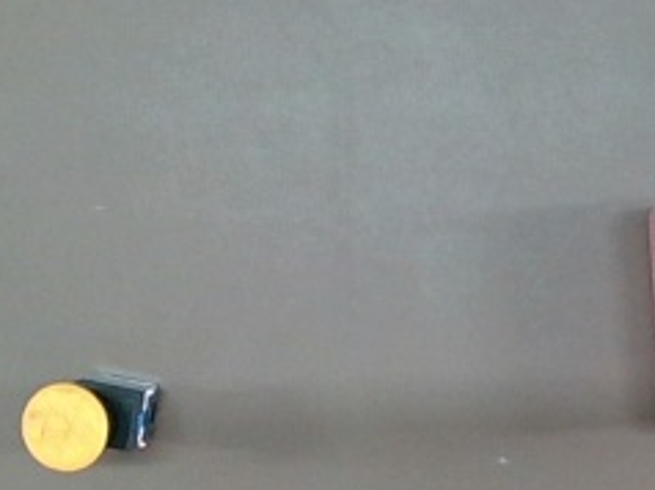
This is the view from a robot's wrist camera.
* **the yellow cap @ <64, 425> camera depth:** 18 in
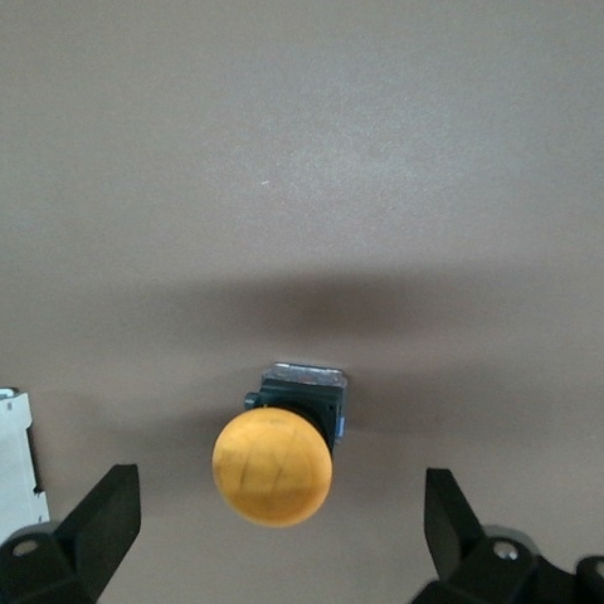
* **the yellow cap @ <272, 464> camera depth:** 6 in
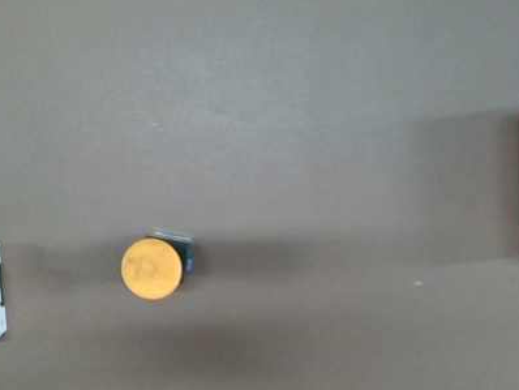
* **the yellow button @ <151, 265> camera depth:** 13 in
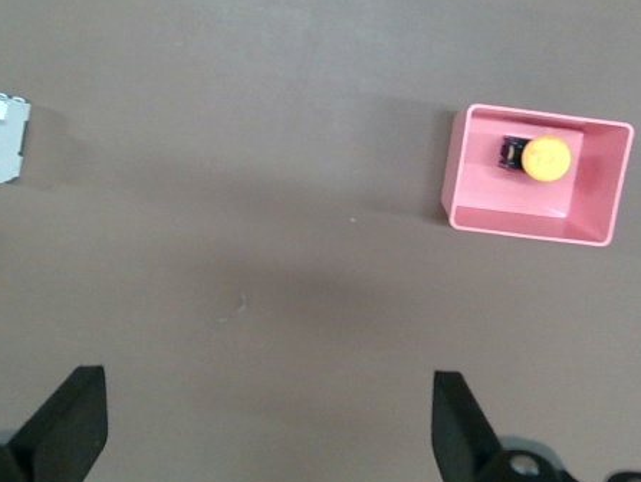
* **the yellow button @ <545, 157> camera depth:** 18 in
